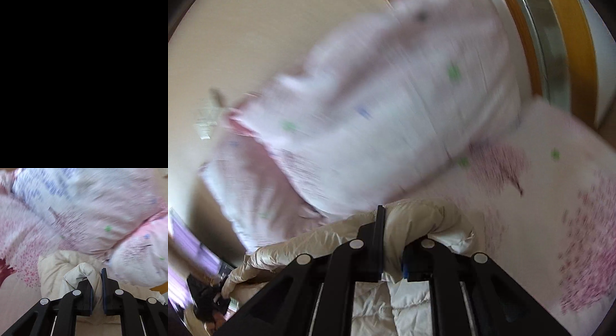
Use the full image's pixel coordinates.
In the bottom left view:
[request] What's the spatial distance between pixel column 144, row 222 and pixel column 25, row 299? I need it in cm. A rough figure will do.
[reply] 45 cm
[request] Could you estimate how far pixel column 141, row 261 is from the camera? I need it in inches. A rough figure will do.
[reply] 16 in
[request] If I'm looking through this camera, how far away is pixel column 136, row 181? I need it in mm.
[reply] 222 mm
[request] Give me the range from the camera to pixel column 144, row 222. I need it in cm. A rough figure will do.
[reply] 37 cm
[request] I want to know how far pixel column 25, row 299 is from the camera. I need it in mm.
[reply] 149 mm
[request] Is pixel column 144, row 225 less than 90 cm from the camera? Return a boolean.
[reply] true
